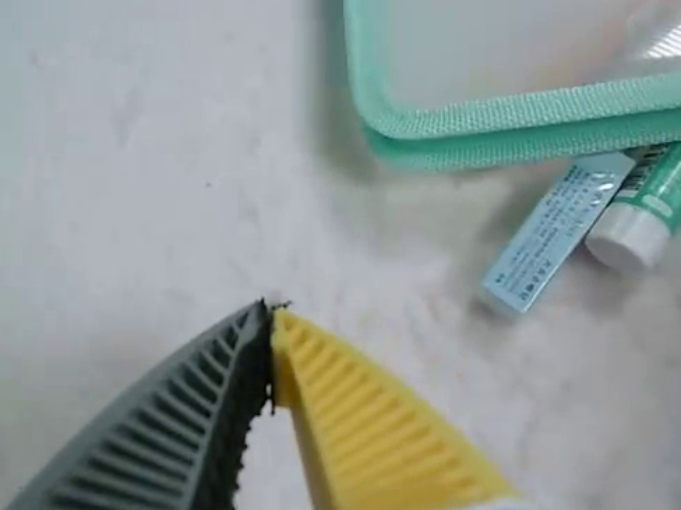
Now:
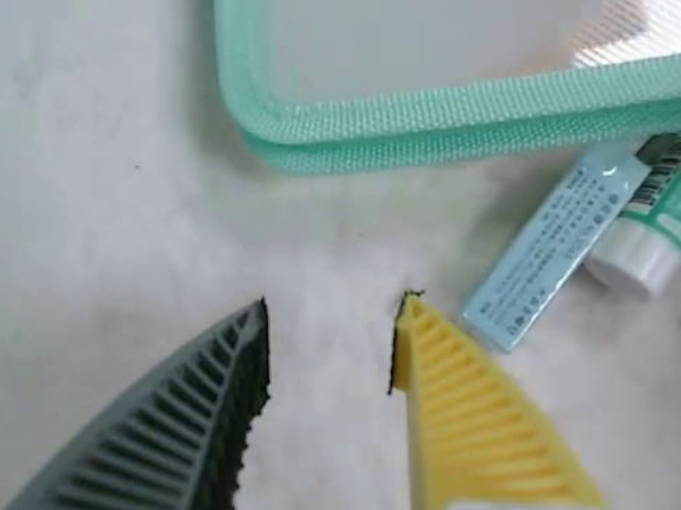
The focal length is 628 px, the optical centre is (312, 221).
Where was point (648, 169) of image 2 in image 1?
[632, 162]
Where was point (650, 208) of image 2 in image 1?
[637, 192]
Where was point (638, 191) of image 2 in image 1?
[625, 181]
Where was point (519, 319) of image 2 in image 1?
[530, 287]
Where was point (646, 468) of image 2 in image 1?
[658, 422]
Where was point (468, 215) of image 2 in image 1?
[485, 213]
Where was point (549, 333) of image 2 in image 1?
[561, 308]
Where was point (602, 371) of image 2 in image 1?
[610, 338]
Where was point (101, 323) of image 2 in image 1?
[178, 313]
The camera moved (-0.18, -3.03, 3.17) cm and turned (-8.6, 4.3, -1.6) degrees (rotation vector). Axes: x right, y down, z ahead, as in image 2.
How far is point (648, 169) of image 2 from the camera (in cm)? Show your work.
Same point in image 1: (632, 162)
Lens distortion: small
Corrected for the turn = (632, 162) rotated by (8.6, -4.3, 1.6) degrees = (584, 77)
Parallax in y = 77 - 169 = -92 px
Pixels from centre = 77 - 221 = -144 px
Depth = (focal length · move down - pixels from centre · move ahead) / parallax = (628 · (-3.03) - (-144) · 3.17) / (-92) = (-1902.84 - (-456.48)) / (-92) = -1446.36 / (-92) = 15.7 cm
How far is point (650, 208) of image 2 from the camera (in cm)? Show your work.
Same point in image 1: (637, 192)
Lens distortion: small
Corrected for the turn = (637, 192) rotated by (8.6, -4.3, 1.6) degrees = (586, 107)
Parallax in y = 107 - 208 = -101 px
Pixels from centre = 107 - 221 = -114 px
Depth = (focal length · move down - pixels from centre · move ahead) / parallax = (628 · (-3.03) - (-114) · 3.17) / (-101) = (-1902.84 - (-361.38)) / (-101) = -1541.46 / (-101) = 15.3 cm
